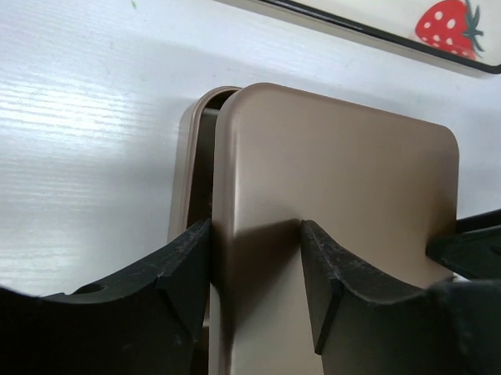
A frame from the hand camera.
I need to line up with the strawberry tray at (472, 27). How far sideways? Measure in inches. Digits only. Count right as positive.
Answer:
+7.7
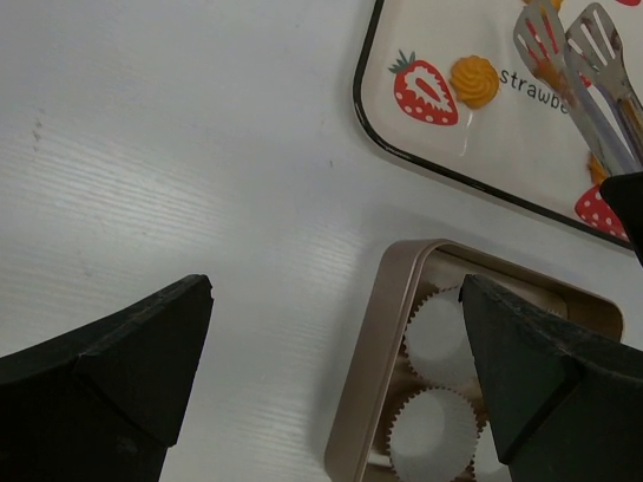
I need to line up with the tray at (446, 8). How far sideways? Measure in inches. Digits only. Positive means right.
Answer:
+3.2
